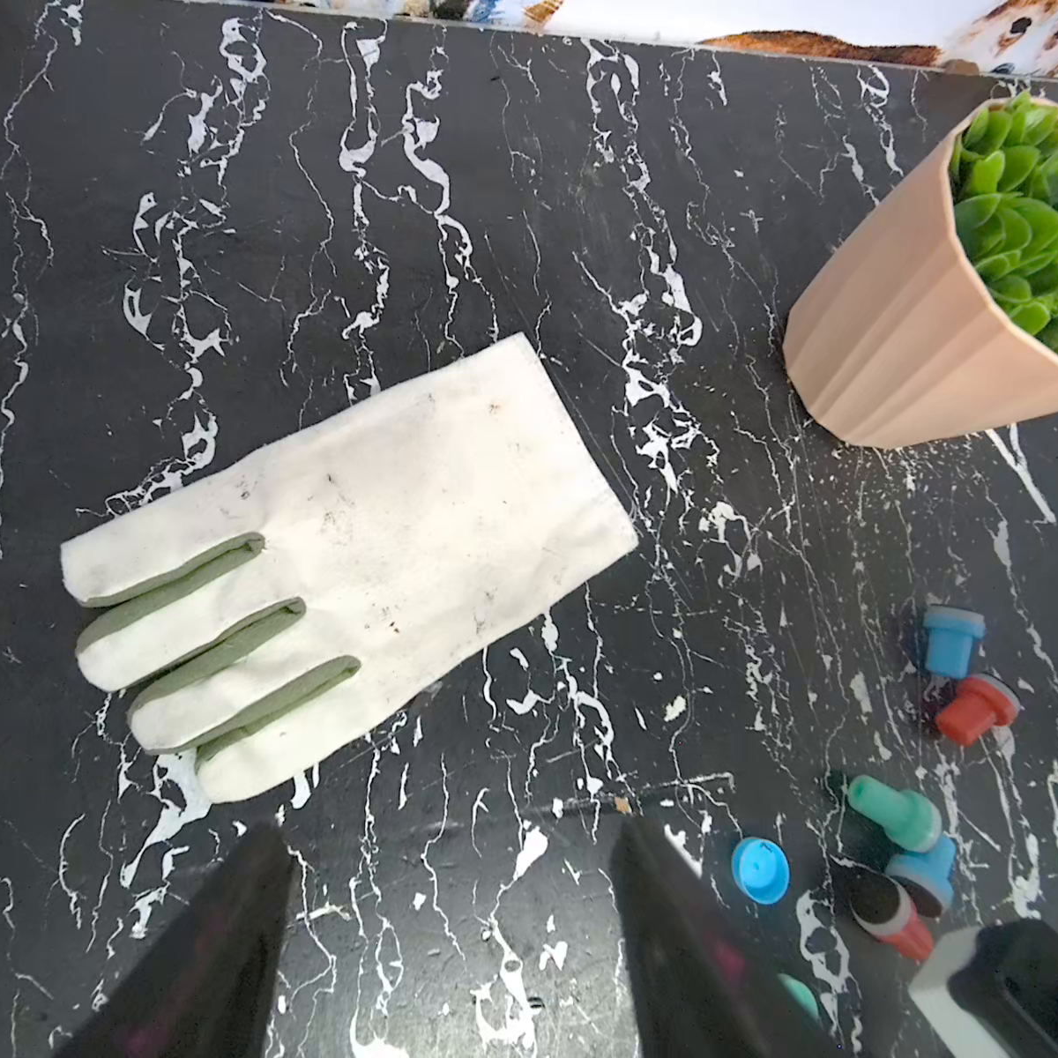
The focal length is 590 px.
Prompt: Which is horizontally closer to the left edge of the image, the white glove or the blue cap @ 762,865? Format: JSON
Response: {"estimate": "the white glove"}

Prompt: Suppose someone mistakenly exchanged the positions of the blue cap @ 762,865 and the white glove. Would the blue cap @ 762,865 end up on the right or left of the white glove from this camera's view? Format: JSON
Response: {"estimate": "left"}

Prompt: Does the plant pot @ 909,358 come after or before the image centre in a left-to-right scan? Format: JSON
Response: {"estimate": "after"}

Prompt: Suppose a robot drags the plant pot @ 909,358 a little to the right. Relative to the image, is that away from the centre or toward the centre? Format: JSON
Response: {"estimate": "away from the centre"}

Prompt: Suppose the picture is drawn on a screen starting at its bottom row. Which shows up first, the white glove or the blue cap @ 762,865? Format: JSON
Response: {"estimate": "the blue cap"}

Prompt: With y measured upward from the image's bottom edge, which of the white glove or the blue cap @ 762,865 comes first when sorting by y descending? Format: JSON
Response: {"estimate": "the white glove"}

